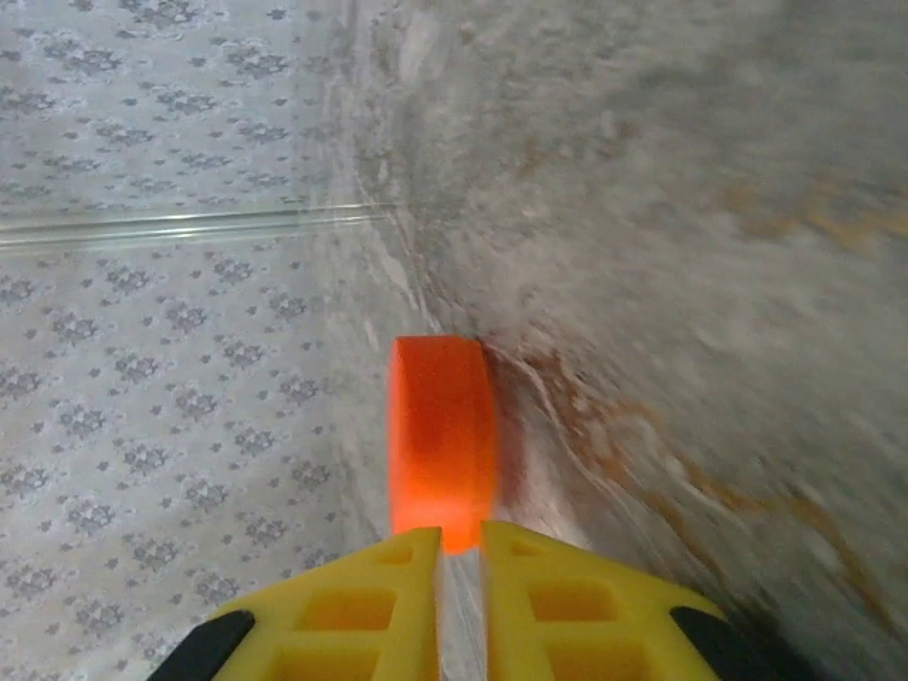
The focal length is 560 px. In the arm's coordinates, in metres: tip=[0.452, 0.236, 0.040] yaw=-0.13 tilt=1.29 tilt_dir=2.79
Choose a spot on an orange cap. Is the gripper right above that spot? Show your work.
Orange cap: pixel (441, 437)
Going straight down, the gripper lands at: (573, 528)
Gap right in the picture ≈ -0.024 m
Gap up in the picture ≈ 0.011 m
Picture right, in the arm's axes = (cos(yaw), sin(yaw)) = (cos(-0.13), sin(-0.13)) = (0.992, -0.130)
Picture up, in the arm's axes = (-sin(yaw), cos(yaw)) = (0.130, 0.992)
Move = gap right × picture right + gap up × picture up = -0.024 × (0.992, -0.130) + 0.011 × (0.130, 0.992) = (-0.022, 0.014) m
Target = tip + move = (0.452, 0.236) + (-0.022, 0.014) = (0.430, 0.250) m
Length of the move = √((-0.022)² + 0.014²) = 0.026 m
Lined up (within 0.02 m)? 0.026 ≥ 0.02, so no
